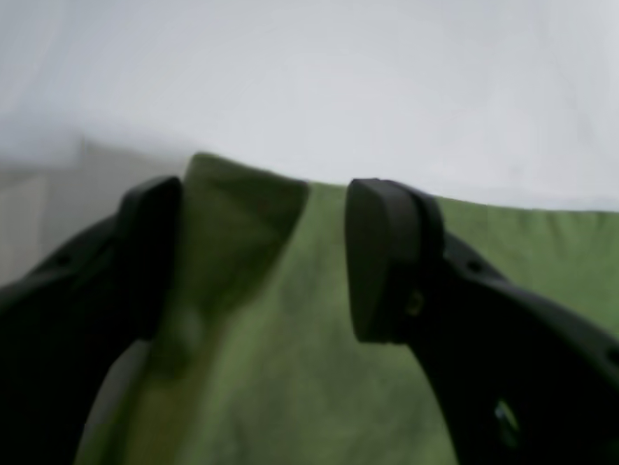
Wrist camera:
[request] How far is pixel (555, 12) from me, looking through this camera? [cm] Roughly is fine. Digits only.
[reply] 23
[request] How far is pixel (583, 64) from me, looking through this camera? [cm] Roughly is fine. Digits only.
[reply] 23
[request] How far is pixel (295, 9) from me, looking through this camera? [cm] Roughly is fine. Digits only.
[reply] 15
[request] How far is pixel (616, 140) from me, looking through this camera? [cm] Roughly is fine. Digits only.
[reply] 23
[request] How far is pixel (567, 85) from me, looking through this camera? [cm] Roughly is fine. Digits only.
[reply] 22
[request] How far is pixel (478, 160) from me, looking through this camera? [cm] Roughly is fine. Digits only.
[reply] 18
